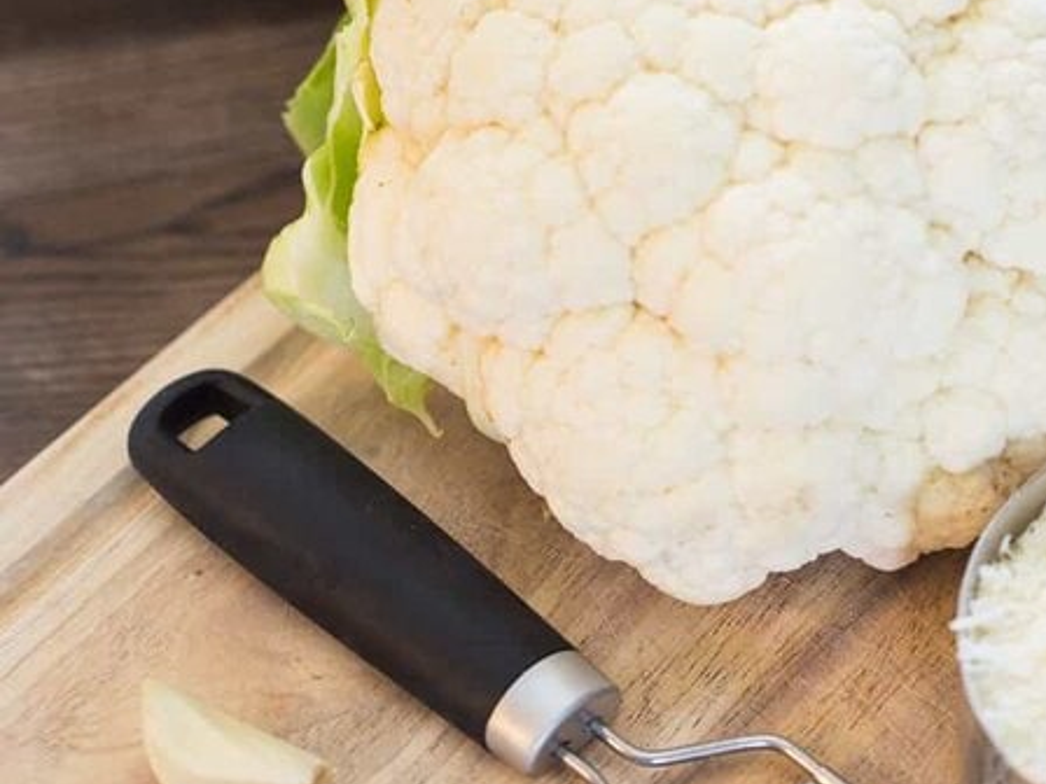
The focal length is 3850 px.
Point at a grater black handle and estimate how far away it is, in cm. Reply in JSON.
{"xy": [363, 563], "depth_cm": 71.6}
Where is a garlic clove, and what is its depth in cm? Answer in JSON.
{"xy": [225, 757], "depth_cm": 69.3}
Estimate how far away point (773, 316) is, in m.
0.70
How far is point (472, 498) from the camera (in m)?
0.76
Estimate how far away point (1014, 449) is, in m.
0.72
